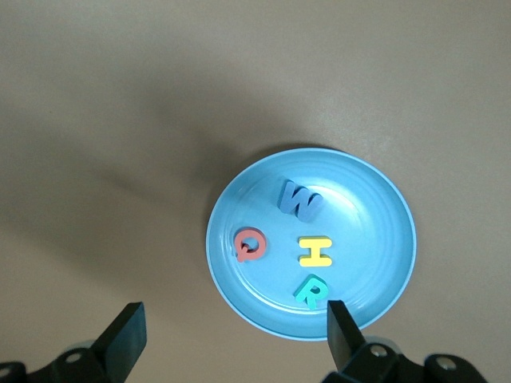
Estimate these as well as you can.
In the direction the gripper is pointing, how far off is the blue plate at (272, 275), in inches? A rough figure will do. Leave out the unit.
6
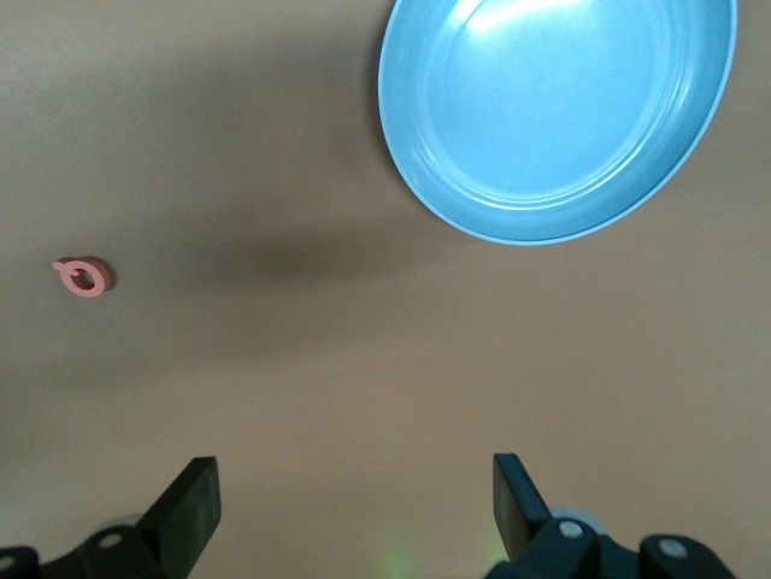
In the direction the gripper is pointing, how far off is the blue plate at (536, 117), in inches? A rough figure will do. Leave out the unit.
6
